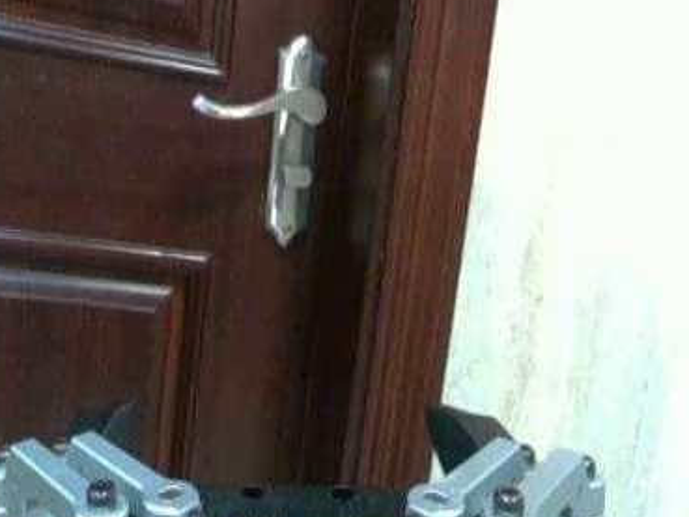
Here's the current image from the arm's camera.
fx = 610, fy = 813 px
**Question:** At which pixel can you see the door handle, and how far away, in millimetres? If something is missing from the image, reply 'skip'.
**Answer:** (x=282, y=133), 560 mm

